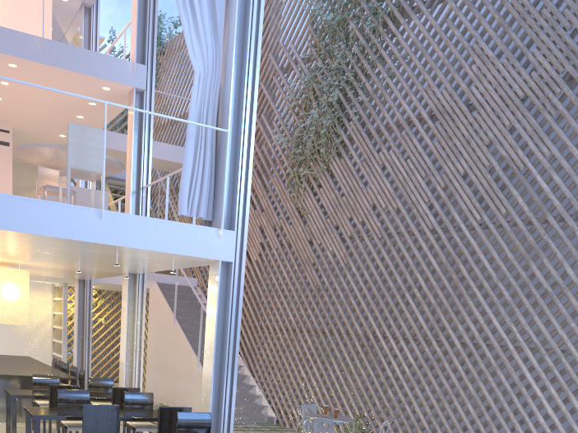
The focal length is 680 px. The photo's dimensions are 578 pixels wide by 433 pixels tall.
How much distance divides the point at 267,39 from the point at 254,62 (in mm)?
3430

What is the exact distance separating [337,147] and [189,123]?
2.46 metres

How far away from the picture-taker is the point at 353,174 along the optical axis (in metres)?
6.02

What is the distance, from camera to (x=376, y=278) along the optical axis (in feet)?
18.3

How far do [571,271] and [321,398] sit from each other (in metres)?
2.44

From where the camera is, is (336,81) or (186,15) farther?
(336,81)

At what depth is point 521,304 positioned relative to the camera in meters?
4.48

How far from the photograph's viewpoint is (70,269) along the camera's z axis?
5.90 meters

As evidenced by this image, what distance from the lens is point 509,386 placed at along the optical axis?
4324 mm

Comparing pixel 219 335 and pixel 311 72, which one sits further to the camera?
pixel 311 72

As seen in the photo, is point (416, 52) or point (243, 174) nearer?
point (243, 174)

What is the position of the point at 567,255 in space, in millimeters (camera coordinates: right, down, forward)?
(1661, 238, 4306)

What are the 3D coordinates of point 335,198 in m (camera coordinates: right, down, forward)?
(0.39, -0.12, 6.17)

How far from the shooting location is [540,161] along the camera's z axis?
457 centimetres

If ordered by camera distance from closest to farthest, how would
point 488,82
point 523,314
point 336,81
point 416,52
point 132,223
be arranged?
1. point 132,223
2. point 523,314
3. point 488,82
4. point 416,52
5. point 336,81

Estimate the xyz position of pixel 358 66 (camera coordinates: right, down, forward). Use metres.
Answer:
(0.54, -1.07, 6.23)

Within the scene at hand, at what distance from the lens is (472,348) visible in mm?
4633

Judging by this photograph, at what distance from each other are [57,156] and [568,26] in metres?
3.01

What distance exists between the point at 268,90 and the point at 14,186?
354cm

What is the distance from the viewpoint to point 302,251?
6.42 metres

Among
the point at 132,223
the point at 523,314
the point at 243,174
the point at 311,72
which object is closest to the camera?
the point at 132,223

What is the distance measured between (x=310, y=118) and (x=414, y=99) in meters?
1.09

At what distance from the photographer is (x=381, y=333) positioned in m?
5.46
